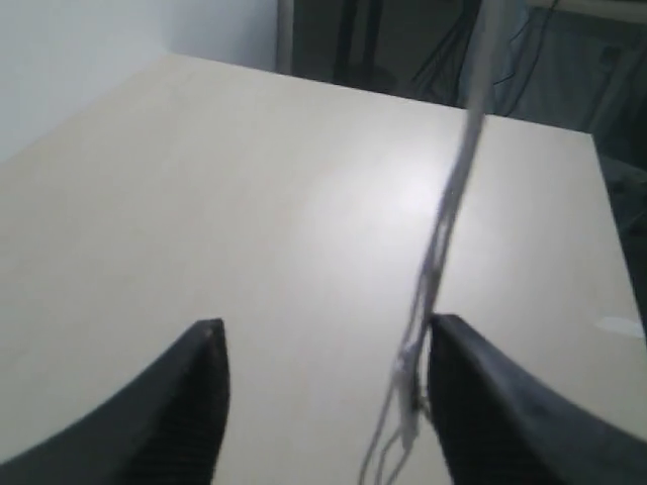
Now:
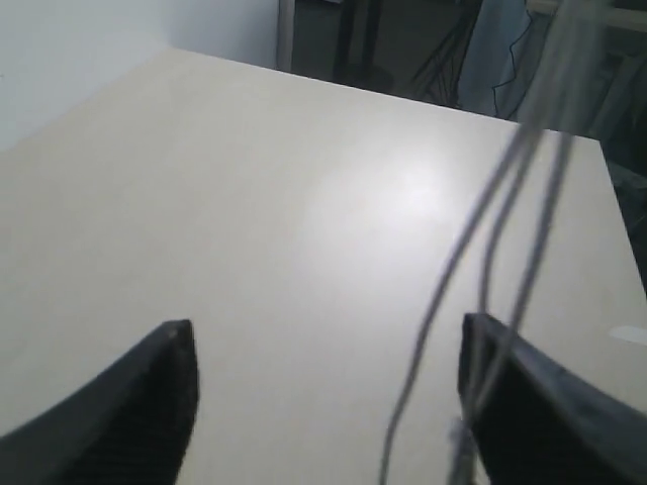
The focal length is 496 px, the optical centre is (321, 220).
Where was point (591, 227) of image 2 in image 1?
[582, 222]
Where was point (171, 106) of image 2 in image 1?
[170, 111]
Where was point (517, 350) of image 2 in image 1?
on the gripper
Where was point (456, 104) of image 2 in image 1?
[456, 102]
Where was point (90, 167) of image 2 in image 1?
[91, 172]
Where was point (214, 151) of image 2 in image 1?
[212, 154]
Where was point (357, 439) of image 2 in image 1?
[347, 430]
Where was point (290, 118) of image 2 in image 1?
[286, 120]
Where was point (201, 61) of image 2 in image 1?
[199, 65]
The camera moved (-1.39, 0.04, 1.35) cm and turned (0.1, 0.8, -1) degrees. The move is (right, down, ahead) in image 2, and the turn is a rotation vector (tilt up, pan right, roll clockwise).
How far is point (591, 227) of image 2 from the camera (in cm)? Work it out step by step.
Same point in image 1: (582, 222)
Lens distortion: small
Corrected for the turn = (582, 222) rotated by (-0.1, -0.8, 1) degrees = (573, 227)
Disparity in x = 573 - 591 = -18 px
Pixels from centre = 573 - 321 = 252 px
Depth = (focal length * move right - pixels from centre * move ahead) / disparity = (496 * (-1.39) - 252 * 1.35) / (-18) = (-689.44 - 340.2) / (-18) = -1029.64 / (-18) = 57.2 cm
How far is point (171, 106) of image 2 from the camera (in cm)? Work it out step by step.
Same point in image 1: (170, 111)
Lens distortion: small
Corrected for the turn = (170, 111) rotated by (-0.1, -0.8, 1) degrees = (164, 109)
Disparity in x = 164 - 171 = -7 px, too small to triangulate
Depth ≈ 71.2 cm
